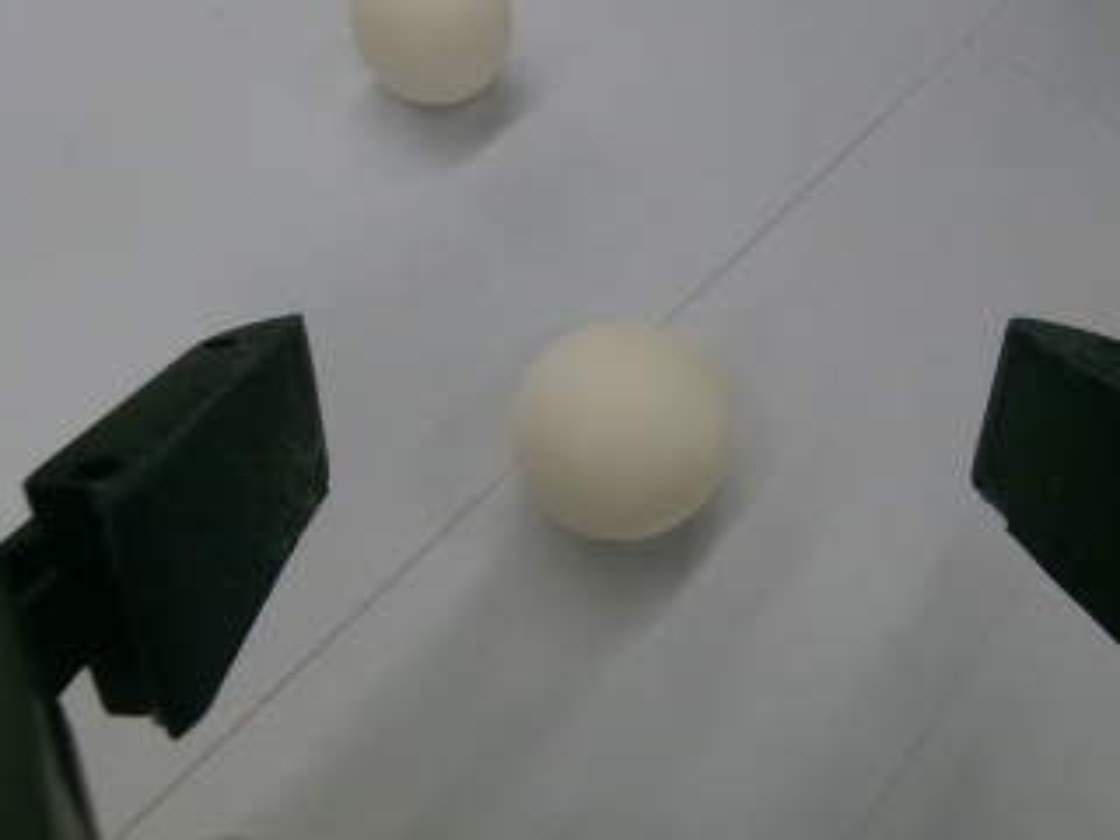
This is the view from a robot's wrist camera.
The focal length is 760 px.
**Question:** Before the grasp: does the white ball at (621, 404) fit within a 9.1 centimetres grip aperture? Reply YES or NO.
**Answer:** YES

**Question:** Tell me how far into the scene the white ball at (621, 404) sits, measured from the camera. No need to be exact.
**Answer:** Maybe 12 centimetres.

